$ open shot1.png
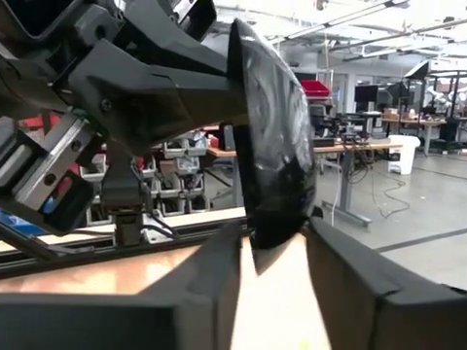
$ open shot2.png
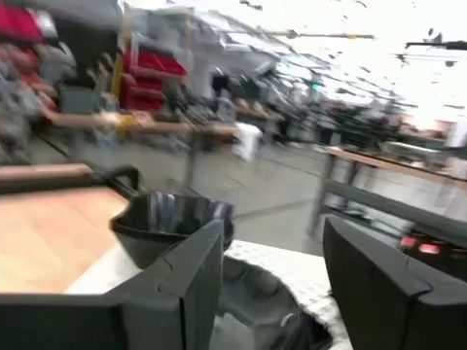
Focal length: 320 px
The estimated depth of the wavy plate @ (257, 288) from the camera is 192 mm.
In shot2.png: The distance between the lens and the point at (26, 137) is 2074 mm.
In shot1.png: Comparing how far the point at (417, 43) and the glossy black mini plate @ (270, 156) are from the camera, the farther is the point at (417, 43).
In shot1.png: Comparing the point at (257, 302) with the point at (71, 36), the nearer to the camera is the point at (71, 36).
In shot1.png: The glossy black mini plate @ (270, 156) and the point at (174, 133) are 80 mm apart.
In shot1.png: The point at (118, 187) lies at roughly 569 mm from the camera.
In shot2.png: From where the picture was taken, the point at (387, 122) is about 2989 mm away.
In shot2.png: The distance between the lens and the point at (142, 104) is 4595 mm.
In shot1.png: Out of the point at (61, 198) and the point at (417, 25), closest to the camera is the point at (61, 198).
